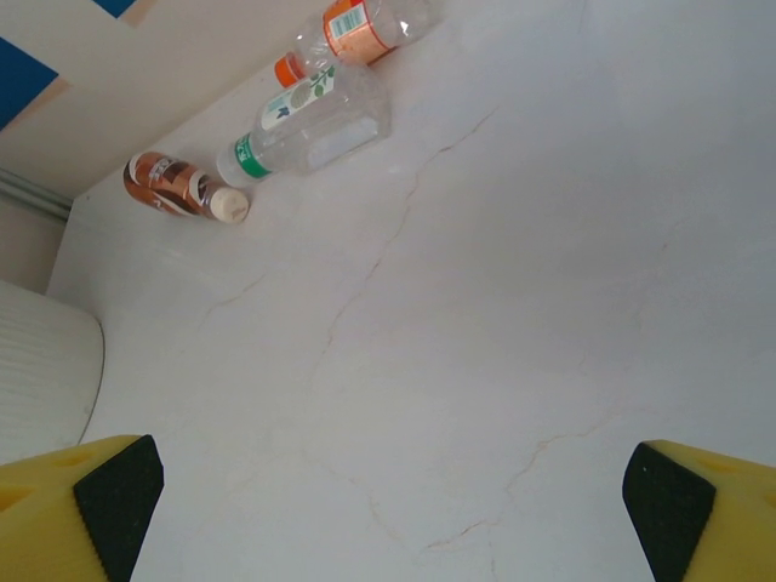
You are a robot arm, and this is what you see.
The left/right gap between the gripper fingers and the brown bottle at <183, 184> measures 20.2 centimeters left.
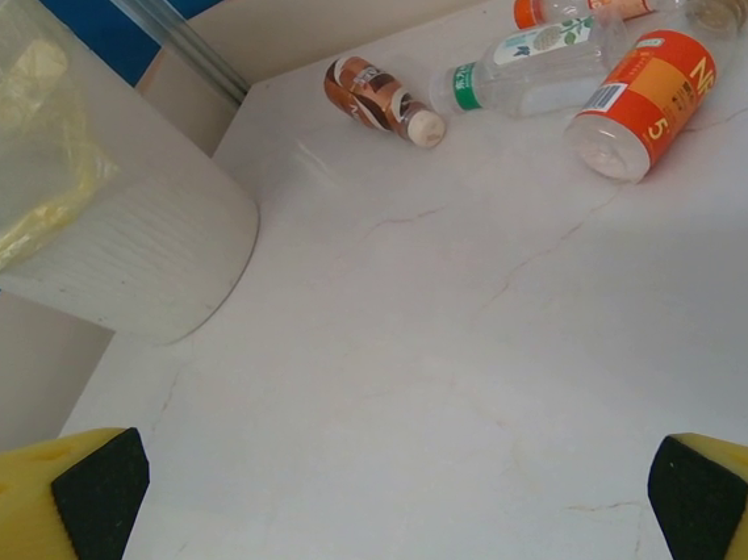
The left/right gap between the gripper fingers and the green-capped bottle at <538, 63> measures 10.7 centimeters right.
